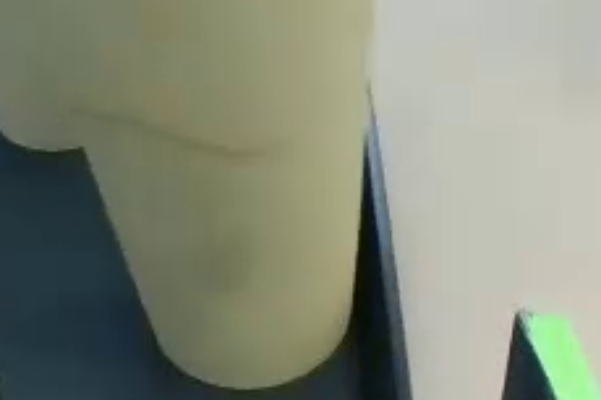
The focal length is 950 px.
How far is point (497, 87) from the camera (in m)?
0.380
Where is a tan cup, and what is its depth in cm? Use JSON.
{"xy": [220, 87], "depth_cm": 19.2}
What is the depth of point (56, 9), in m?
0.190
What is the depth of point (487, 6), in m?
0.423
